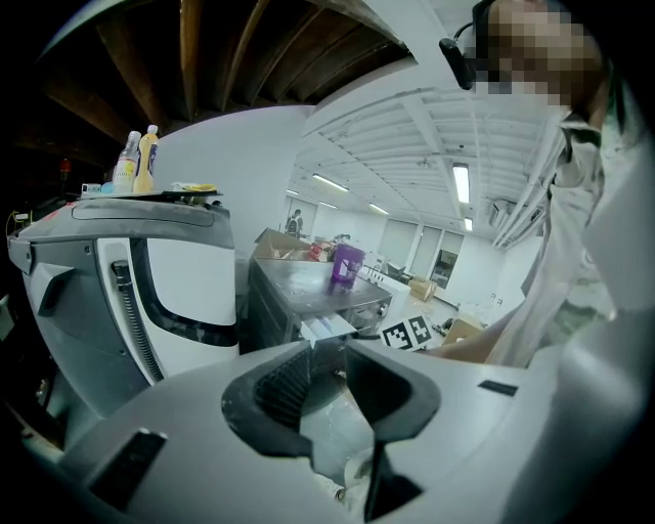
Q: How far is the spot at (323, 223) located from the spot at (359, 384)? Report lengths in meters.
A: Estimated: 5.41 m.
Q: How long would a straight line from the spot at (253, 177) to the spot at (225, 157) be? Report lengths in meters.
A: It's about 0.34 m.
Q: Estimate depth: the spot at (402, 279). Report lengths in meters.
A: Looks like 4.26 m.
